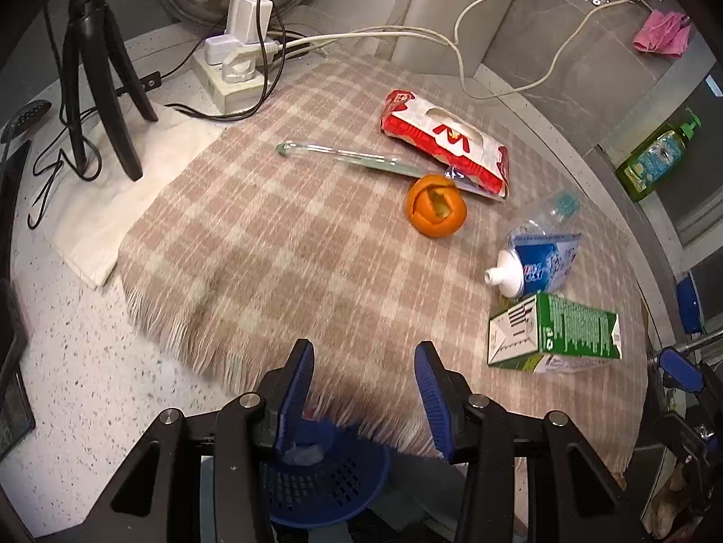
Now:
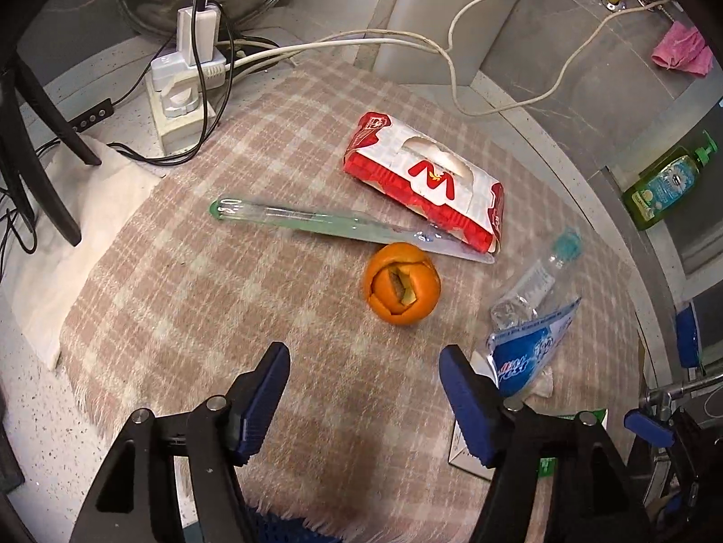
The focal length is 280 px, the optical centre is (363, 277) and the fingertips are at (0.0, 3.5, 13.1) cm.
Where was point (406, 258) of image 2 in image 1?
[440, 183]
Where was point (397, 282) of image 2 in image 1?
[434, 200]
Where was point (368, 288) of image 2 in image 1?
[411, 207]
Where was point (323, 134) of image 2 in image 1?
[359, 105]
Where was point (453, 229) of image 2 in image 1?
[470, 175]
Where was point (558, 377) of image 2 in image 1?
[570, 304]
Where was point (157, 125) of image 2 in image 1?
[218, 88]
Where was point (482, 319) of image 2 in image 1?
[499, 247]
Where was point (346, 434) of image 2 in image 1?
[401, 325]
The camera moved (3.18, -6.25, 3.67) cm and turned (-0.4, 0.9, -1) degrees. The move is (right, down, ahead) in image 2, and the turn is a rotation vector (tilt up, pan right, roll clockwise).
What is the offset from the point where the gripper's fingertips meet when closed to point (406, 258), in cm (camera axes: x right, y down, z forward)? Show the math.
In image 1: (440, 183)
Lens distortion: too large to triangulate
Estimated depth ≈ 16.7 cm
Right of the camera = (x - centre x) × depth / focal length = (406 - 363) × 16.7 / 280 = 2.6 cm
Down from the camera = (y - centre y) × depth / focal length = (258 - 277) × 16.7 / 280 = -1.1 cm
Offset = (right, down, depth) - fingertips = (2.6, -1.1, 16.7) - (0.0, 3.5, 13.1) = (2.6, -4.6, 3.6) cm
Between the fingers? no
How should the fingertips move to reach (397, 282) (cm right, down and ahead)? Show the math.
In image 1: (434, 200)
Lens distortion: small
Corrected for the turn = (434, 200) rotated by (0.4, -0.9, 1) degrees = (431, 199)
Disparity in y = 199 - 282 = -83 px
Pixels from centre = 199 - 277 = -78 px
Depth = (focal length × move down - pixels from centre × move ahead) / disparity = (280 × (-6.25) - (-78) × 3.67) / (-83) = (-1750 - (-286.26)) / (-83) = -1463.74 / (-83) = 17.6 cm
Right of the camera = (x - centre x) × depth / focal length = (397 - 363) × 17.6 / 280 = 2.1 cm
Down from the camera = (y - centre y) × depth / focal length = (282 - 277) × 17.6 / 280 = 0.3 cm
Offset = (right, down, depth) - fingertips = (2.1, 0.3, 17.6) - (0.0, 3.5, 13.1) = (2.1, -3.2, 4.5) cm
Between the fingers? no
